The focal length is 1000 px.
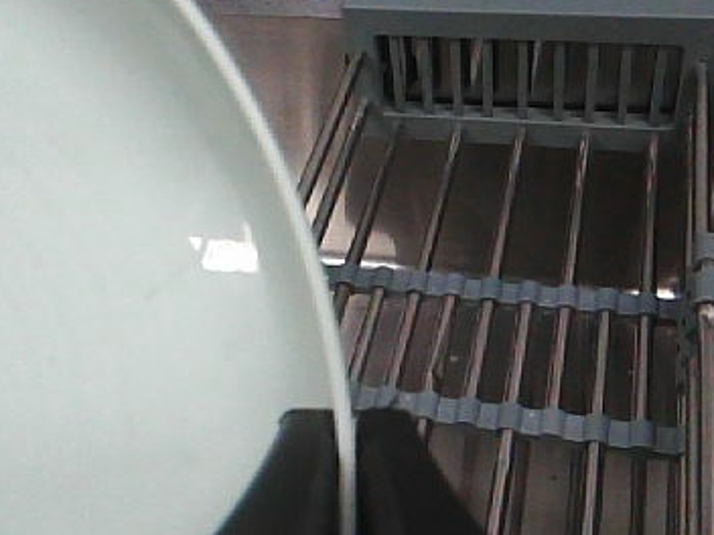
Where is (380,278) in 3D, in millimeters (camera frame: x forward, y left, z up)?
(428, -10, -5)

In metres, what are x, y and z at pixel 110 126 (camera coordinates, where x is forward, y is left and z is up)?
(0.144, 0.035, 0.020)

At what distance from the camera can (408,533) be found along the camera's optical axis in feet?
0.290

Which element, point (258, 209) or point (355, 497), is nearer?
point (355, 497)

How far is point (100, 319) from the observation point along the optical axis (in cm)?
14.5

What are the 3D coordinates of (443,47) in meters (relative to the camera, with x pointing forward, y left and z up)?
(0.523, -0.045, 0.115)

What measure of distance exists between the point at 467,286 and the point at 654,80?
0.160 meters

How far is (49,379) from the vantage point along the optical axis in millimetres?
146

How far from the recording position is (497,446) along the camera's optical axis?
0.350 m

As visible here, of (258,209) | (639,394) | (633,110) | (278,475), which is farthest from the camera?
(633,110)

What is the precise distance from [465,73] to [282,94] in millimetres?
110

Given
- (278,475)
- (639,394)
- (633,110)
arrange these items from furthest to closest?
(633,110) → (639,394) → (278,475)

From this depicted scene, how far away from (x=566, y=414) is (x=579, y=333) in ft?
0.165

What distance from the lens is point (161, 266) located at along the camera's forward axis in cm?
14.3

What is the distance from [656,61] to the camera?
1.599 feet

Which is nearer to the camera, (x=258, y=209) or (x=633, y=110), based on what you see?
(x=258, y=209)

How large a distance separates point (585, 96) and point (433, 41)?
0.270 ft

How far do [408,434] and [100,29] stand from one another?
7.5 centimetres

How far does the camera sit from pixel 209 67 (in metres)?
0.132

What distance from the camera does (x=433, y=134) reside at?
1.688 feet

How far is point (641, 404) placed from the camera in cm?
36.0

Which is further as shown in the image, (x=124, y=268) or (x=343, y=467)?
(x=124, y=268)

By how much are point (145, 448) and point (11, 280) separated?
32mm
